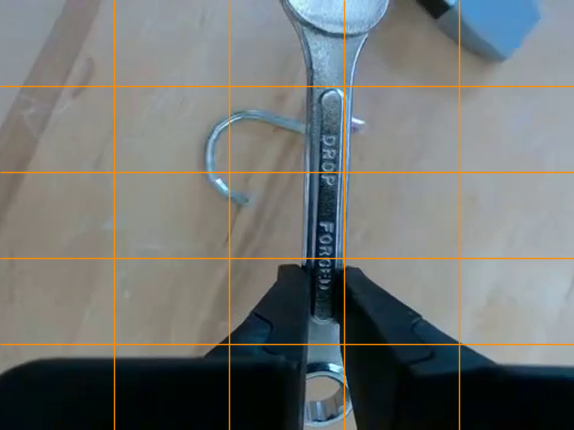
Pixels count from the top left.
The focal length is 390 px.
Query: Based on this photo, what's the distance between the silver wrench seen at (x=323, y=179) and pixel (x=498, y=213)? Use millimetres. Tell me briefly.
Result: The distance is about 142 mm.
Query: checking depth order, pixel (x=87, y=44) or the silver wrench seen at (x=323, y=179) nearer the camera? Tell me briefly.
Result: The silver wrench seen at (x=323, y=179) sits closer.
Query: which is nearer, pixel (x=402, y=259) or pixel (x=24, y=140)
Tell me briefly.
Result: Pixel (x=24, y=140) is nearer.
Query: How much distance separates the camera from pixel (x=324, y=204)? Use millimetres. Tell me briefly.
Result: 97 mm, roughly.
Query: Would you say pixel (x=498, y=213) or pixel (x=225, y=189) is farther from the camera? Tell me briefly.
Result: Probably pixel (x=498, y=213).
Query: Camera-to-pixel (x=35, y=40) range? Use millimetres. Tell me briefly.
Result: About 155 mm.
